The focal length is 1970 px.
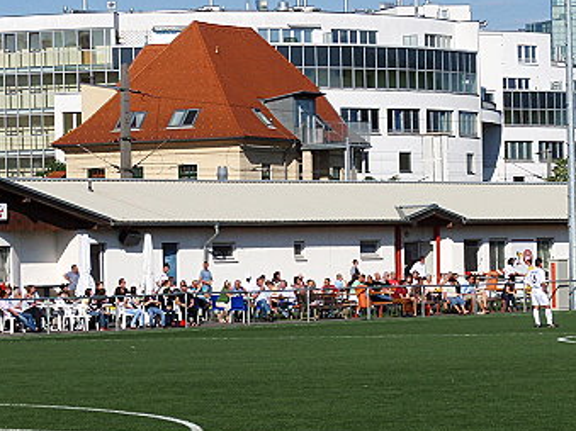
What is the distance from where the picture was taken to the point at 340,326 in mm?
50955

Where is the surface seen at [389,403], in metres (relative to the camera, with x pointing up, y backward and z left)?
(-2.09, -21.95, -1.14)

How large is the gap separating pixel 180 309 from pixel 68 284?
3337 millimetres

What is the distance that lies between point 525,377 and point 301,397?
4228 mm

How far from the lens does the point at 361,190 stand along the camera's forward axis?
73.6 m

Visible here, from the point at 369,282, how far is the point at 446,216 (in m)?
11.4

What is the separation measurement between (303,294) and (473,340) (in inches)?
775

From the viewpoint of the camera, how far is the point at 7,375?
29.3m

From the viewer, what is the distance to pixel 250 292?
2261 inches

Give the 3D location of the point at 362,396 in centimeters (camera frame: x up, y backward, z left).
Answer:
(-213, -2314, -88)

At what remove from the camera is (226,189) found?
232 feet

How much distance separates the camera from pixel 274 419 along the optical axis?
65.2ft

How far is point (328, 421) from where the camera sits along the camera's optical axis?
64.4 ft

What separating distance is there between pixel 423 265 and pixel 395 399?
48.5 metres

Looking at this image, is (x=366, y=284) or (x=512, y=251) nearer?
(x=366, y=284)

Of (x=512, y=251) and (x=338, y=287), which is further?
(x=512, y=251)

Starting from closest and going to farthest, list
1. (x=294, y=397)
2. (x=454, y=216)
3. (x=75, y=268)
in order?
(x=294, y=397)
(x=75, y=268)
(x=454, y=216)

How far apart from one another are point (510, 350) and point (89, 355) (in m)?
7.81

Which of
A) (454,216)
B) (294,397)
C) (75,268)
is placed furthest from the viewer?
(454,216)

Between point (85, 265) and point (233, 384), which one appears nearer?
point (233, 384)

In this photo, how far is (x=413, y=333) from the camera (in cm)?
4436

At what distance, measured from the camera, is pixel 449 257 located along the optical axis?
7198 centimetres

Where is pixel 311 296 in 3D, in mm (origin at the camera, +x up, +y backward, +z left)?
(-2414, -58965, -711)
